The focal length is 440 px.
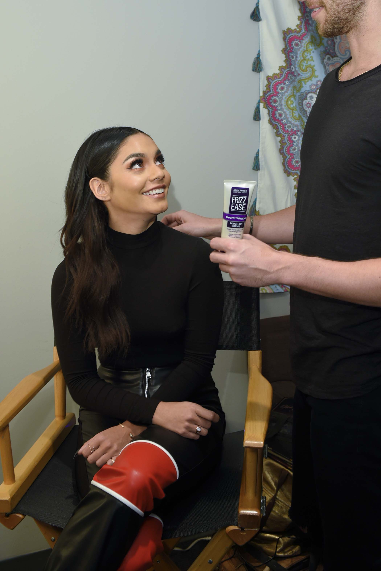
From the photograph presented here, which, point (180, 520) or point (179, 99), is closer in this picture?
point (180, 520)

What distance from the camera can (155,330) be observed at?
1.29 meters

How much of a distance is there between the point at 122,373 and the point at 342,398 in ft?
2.20

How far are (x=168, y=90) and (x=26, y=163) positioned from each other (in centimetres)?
58

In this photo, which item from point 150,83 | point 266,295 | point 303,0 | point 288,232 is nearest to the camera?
point 303,0

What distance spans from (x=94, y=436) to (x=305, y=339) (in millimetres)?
645

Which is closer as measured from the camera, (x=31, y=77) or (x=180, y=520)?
(x=180, y=520)

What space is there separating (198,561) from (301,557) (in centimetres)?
62

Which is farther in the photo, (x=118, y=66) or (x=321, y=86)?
(x=118, y=66)

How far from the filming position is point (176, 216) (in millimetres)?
1460

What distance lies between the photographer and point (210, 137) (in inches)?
69.3

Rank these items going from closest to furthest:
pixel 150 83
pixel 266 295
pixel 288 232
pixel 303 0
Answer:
pixel 303 0 → pixel 288 232 → pixel 150 83 → pixel 266 295

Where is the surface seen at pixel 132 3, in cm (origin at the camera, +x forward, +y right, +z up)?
(153, -20, 97)

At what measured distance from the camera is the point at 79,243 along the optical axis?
137cm

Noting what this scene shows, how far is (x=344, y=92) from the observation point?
100cm

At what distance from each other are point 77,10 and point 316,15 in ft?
2.76

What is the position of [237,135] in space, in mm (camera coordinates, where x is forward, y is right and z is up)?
(1805, 189, 610)

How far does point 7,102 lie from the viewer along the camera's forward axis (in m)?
1.45

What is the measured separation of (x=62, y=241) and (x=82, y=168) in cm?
31

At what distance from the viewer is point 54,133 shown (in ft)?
5.00

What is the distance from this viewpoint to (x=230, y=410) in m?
2.03

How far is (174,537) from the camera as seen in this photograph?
3.53 feet

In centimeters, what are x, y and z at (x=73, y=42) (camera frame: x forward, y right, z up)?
(148, -39, 81)
